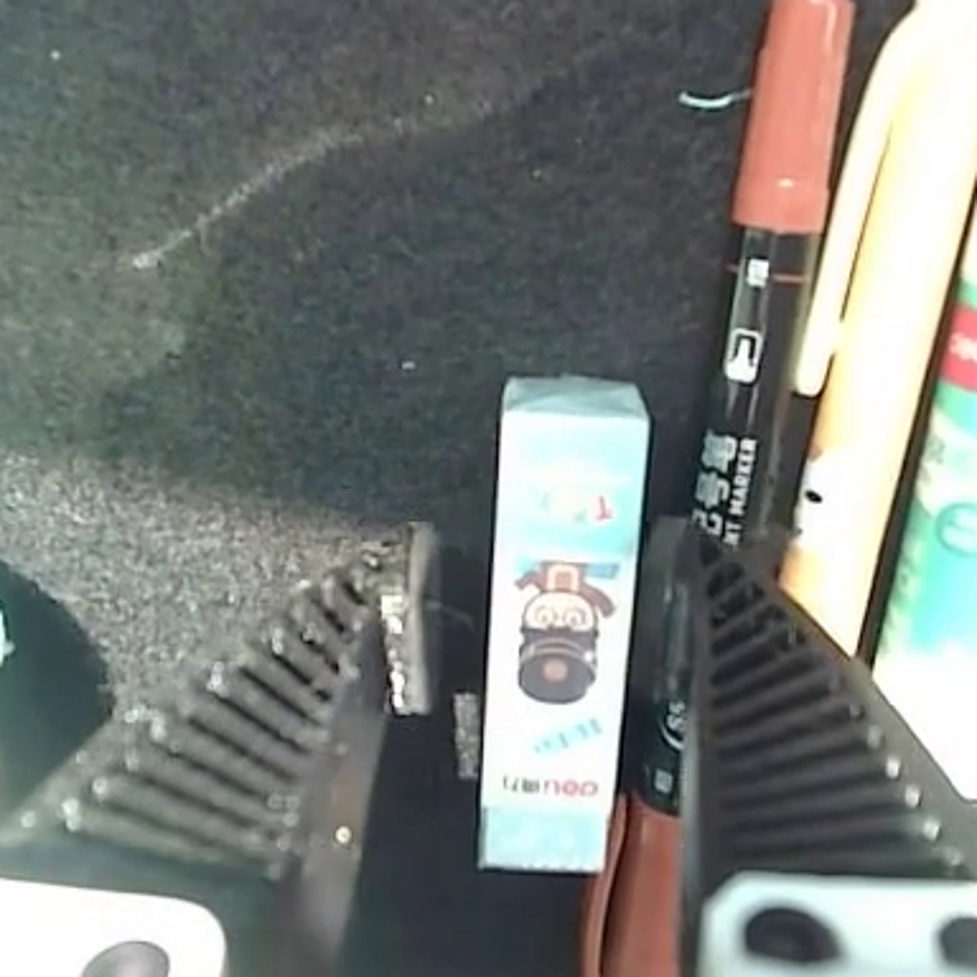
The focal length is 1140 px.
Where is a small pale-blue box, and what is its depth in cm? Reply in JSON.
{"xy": [563, 527], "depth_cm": 12.8}
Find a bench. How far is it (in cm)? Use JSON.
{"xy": [52, 95], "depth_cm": 13.4}
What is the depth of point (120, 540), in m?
0.150
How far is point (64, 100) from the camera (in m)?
0.134
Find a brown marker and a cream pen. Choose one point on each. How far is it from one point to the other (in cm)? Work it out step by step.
Brown marker: at (777, 225), depth ≈ 13.1 cm
Cream pen: at (919, 270), depth ≈ 13.4 cm
Offset in the image plane ≈ 1.8 cm
Depth offset = 13.4 - 13.1 = 0.3 cm
Distance = √(offset in the image plane² + depth offset²) = √(1.8² + 0.3²) = 1.8 cm
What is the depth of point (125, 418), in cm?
14.5
